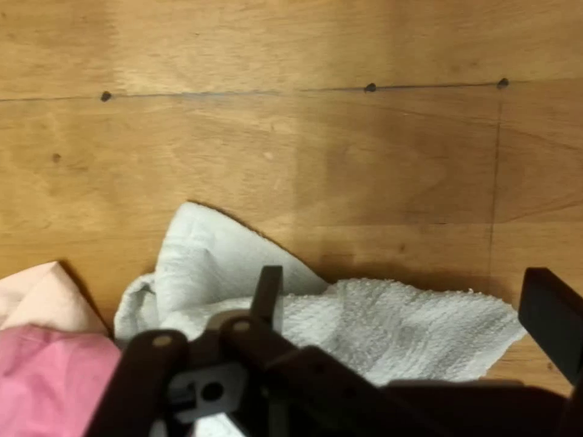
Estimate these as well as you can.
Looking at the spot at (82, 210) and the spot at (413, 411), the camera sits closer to the spot at (413, 411).
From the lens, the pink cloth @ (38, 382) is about twenty-four centimetres away.
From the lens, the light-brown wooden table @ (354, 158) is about twenty-four centimetres away.
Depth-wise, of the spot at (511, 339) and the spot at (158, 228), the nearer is the spot at (511, 339).
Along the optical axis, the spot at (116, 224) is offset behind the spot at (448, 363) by four centimetres.
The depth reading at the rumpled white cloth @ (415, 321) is twenty-three centimetres.
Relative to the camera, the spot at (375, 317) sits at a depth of twenty-three centimetres.
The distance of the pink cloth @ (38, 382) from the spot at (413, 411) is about twenty-three centimetres.
